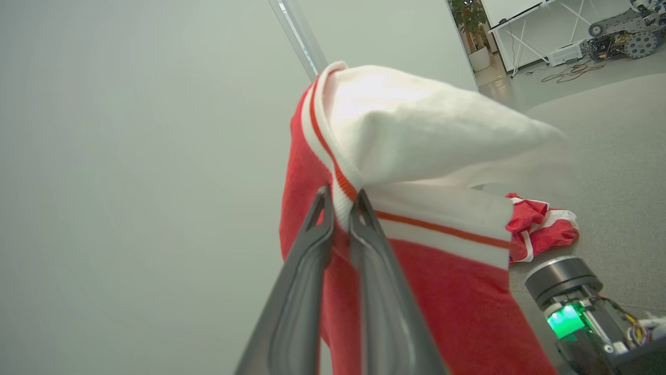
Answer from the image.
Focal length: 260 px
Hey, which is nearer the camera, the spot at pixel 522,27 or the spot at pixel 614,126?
the spot at pixel 614,126
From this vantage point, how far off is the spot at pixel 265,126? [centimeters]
approx. 58.5 cm
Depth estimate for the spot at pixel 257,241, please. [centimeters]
approx. 55.3 cm
